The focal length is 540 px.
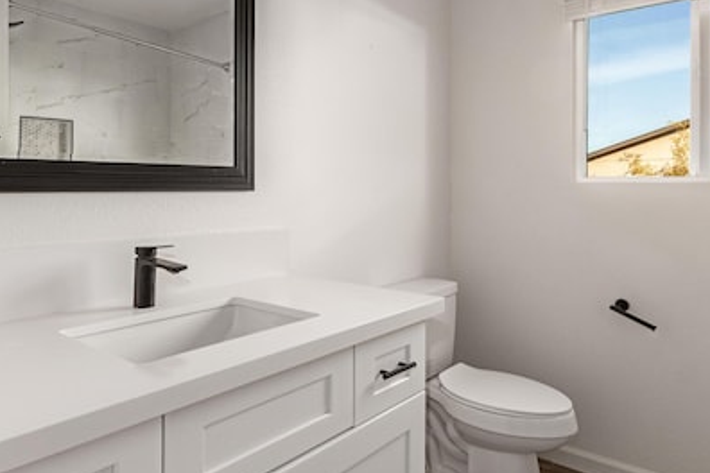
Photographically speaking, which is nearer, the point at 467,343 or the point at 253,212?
the point at 253,212

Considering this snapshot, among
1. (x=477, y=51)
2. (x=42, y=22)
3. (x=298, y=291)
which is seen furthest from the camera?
(x=477, y=51)

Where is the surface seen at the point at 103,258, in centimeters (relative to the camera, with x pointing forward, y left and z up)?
(125, 60, -5)

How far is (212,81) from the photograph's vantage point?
4.89ft

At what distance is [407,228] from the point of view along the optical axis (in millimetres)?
2423

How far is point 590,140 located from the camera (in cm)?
239

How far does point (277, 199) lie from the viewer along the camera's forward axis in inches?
69.4

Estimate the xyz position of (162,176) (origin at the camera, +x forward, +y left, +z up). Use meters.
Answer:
(1.39, 0.51, 0.16)

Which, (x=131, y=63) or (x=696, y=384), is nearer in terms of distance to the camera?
(x=131, y=63)

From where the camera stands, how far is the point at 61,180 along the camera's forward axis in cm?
117

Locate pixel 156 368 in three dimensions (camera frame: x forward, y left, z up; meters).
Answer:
(0.85, 0.31, -0.20)

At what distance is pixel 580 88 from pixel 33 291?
2.19 m

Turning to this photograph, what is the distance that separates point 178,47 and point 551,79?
1.65 metres

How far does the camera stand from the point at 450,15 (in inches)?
103

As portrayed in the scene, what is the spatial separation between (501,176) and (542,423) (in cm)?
109

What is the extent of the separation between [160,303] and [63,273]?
0.24 meters

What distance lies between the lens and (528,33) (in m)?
2.41

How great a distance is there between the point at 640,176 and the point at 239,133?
65.4 inches

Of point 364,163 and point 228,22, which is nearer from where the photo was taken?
point 228,22

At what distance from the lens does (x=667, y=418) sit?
2262 mm

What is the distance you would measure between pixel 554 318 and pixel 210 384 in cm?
196

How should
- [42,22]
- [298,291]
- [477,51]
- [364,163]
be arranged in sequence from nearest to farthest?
[42,22] → [298,291] → [364,163] → [477,51]

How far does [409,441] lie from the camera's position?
1.40 m
